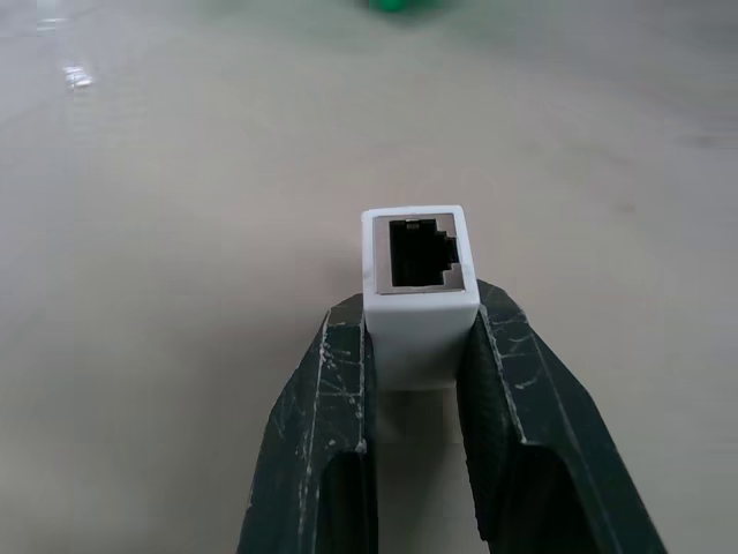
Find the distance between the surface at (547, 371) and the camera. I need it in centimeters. About 6.5 cm
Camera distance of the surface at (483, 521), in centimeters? About 6.9 cm
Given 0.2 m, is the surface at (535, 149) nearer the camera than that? Yep
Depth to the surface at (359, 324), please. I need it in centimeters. About 7.5 cm
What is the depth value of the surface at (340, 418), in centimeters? About 6.0 cm
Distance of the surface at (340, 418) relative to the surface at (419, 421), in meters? About 0.034 m
